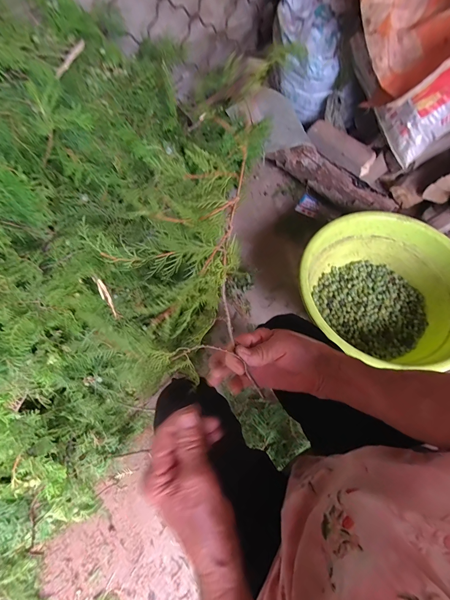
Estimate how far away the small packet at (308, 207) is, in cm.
109.2
